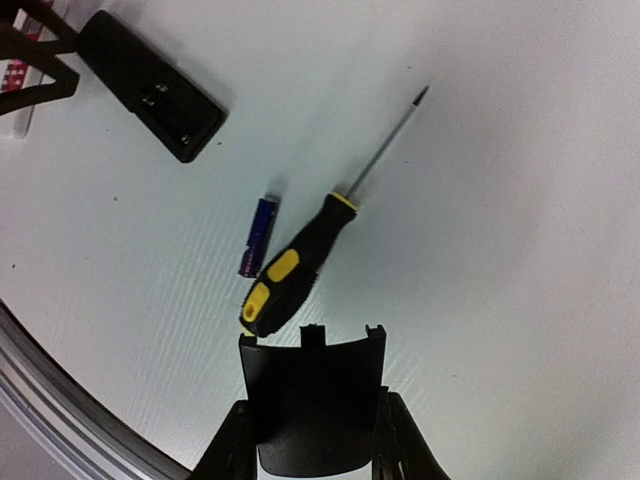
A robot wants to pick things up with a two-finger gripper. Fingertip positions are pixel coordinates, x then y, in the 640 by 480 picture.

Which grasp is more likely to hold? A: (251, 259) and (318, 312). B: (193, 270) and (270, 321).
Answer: A

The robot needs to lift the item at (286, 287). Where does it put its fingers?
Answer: [[244, 245], [341, 302]]

